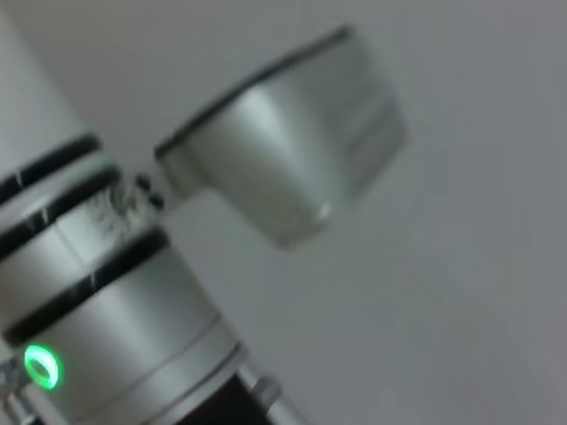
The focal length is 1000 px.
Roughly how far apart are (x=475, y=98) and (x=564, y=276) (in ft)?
0.355

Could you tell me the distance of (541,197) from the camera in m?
0.530

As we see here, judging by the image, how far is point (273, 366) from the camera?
761 mm

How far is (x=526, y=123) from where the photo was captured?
0.527m

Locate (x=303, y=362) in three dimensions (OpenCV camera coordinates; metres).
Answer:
(0.014, 0.109, 0.725)

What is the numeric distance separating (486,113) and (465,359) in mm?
150

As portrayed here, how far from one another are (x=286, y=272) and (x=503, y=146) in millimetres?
228

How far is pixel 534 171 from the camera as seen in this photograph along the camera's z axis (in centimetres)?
53.0

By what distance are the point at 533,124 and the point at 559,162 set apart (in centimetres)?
2.5

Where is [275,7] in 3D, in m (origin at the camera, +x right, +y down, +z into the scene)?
(-0.005, -0.137, 0.671)

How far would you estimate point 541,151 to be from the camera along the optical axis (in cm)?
52.4

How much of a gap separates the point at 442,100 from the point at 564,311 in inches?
5.35

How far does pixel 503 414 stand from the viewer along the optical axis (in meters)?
0.579

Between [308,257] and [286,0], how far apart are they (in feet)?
0.571

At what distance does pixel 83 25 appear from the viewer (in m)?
0.880

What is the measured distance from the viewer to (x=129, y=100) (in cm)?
84.2

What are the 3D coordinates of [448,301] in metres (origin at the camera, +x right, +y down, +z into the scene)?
(0.099, 0.053, 0.594)

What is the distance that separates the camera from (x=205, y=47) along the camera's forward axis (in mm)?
742
